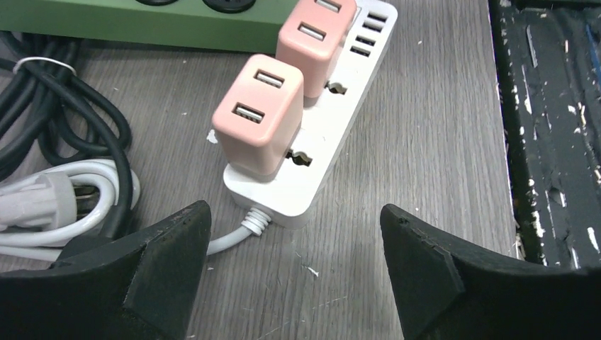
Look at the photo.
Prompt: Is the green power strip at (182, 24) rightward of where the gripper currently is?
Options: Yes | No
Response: No

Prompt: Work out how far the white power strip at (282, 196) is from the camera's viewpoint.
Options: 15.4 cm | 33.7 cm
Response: 15.4 cm

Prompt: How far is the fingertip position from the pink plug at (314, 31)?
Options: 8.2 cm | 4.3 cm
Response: 8.2 cm

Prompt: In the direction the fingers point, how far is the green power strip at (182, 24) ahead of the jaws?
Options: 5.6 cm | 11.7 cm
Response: 11.7 cm

